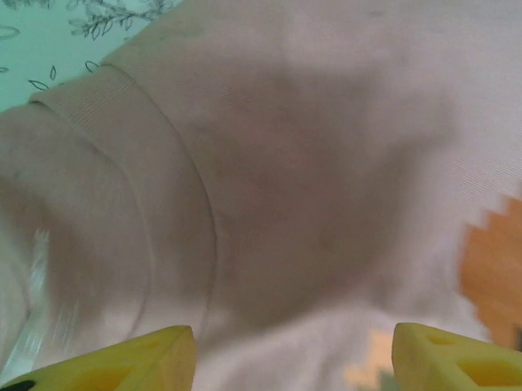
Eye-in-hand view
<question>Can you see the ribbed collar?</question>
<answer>yes</answer>
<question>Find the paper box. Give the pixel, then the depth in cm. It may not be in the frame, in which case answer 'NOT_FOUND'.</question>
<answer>NOT_FOUND</answer>
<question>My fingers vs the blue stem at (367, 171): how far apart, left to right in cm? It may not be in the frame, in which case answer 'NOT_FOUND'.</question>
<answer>NOT_FOUND</answer>
